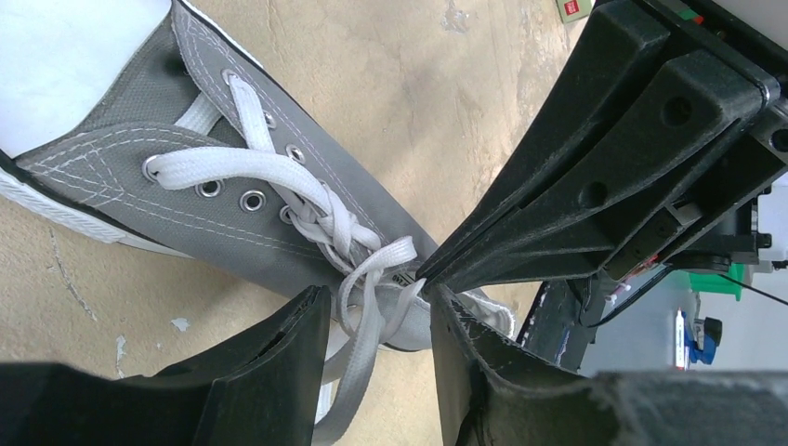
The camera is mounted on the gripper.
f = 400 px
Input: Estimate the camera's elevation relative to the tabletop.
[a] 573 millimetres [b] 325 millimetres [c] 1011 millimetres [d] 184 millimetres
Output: d
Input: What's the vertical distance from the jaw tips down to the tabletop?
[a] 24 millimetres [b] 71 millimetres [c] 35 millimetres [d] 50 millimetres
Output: b
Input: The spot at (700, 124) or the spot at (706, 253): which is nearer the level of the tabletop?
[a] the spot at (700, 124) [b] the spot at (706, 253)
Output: b
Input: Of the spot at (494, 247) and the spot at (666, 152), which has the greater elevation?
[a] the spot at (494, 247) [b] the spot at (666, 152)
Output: b
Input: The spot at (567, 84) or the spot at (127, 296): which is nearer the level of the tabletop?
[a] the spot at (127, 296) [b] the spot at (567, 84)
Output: a
